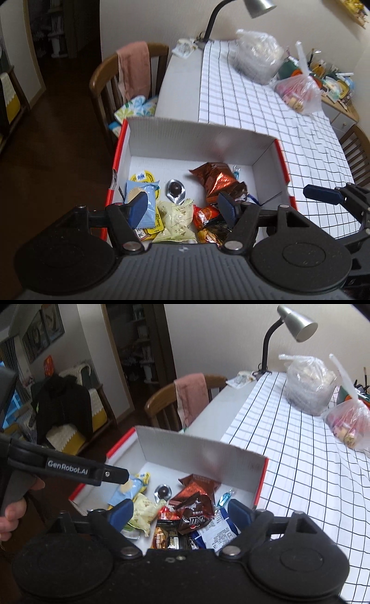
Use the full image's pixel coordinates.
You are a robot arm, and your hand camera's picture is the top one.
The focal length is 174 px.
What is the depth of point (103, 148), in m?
1.176
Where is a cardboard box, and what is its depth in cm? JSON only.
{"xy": [185, 136], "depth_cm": 30.3}
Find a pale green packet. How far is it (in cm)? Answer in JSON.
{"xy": [178, 221], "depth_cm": 24.3}
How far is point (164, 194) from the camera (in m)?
0.314
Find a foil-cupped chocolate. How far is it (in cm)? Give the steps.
Pixel: (175, 190)
Edges: (165, 191), (185, 191)
Size in pixels = 185 − 165 = 20 px
Real size ≈ 3.6 cm
Depth = focal length × real size ÷ size in pixels = 174 × 3.6 ÷ 20 = 31.3 cm
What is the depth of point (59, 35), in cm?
165.1
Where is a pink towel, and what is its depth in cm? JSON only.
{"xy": [134, 69], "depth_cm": 62.4}
